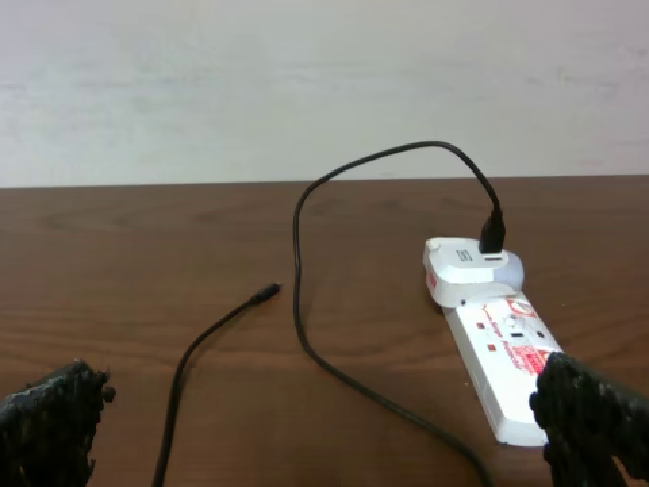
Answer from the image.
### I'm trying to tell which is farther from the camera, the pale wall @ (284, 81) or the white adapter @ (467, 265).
The pale wall.

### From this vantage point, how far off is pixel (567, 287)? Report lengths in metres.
0.406 metres.

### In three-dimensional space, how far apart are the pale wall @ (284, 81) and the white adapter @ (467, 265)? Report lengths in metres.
0.347 metres.

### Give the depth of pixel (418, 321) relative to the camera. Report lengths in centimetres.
36.8 centimetres.

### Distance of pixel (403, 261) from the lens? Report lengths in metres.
0.444 metres.

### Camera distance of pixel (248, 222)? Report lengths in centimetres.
51.7 centimetres.

